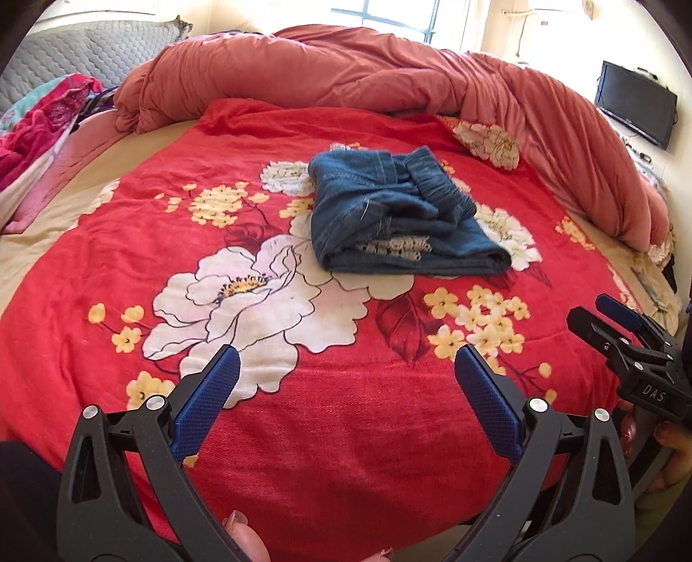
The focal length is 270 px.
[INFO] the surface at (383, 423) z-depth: 11.9 centimetres
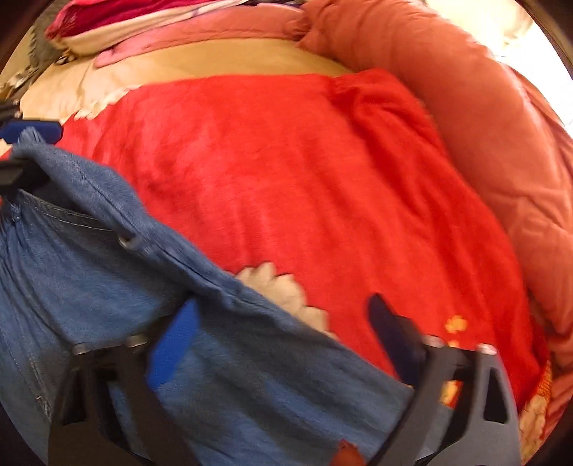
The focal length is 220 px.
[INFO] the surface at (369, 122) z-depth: 21.6 centimetres
